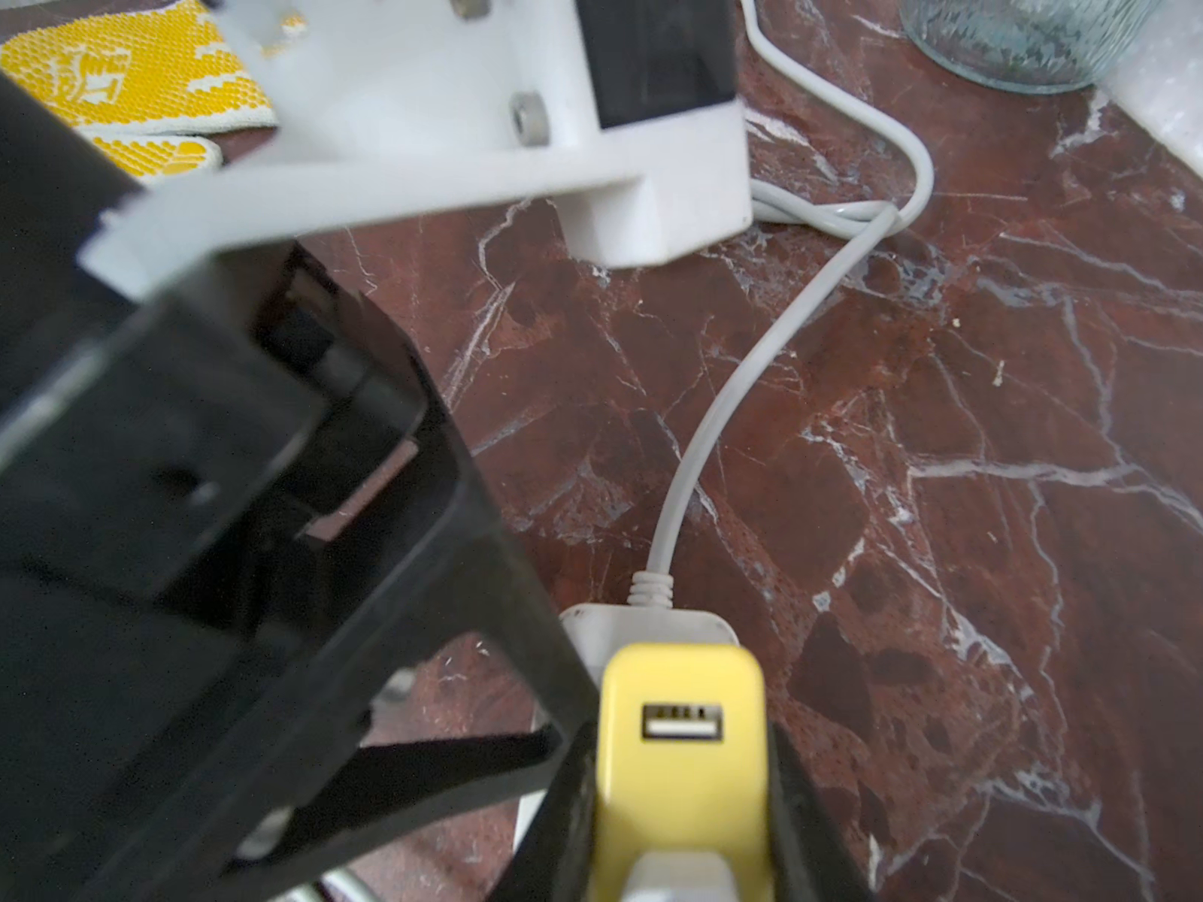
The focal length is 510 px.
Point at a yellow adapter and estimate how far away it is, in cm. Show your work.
Position in the image: (681, 778)
Endpoints: (596, 773), (768, 773)
Apparent span = 768 − 596 = 172 px
True span ≈ 2.5 cm
Depth = focal length × true span ÷ apparent span = 510 × 2.5 ÷ 172 = 7.4 cm
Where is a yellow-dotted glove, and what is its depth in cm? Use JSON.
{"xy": [134, 77], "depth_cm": 25.1}
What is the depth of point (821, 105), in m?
0.260
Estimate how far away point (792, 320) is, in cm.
20.0
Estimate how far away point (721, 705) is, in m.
0.078
